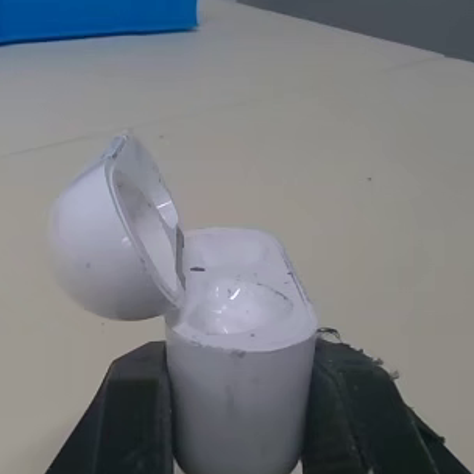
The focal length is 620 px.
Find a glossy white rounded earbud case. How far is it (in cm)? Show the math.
Location: (223, 286)
Edges: (101, 159), (298, 459)
Size in the image = √((298 - 101)² + (459 - 159)²) = 359 px
Physical size ≈ 4.8 cm
Depth = focal length × physical size / size in the image = 620 × 4.8 / 359 = 8.3 cm
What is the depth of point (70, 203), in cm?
7.8
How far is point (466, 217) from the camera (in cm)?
30.2
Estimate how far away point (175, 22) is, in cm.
60.6
